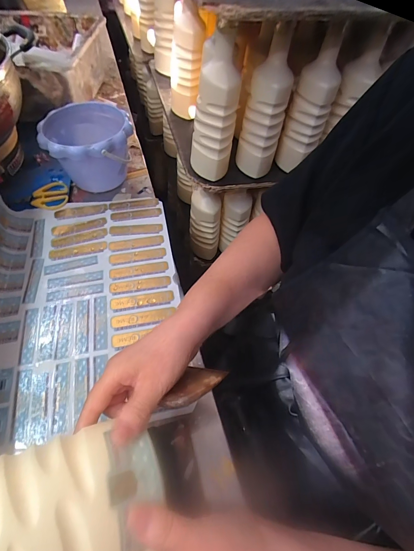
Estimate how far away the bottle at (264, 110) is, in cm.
52.4
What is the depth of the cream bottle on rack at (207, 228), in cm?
75.7
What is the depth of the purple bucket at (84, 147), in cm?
55.6
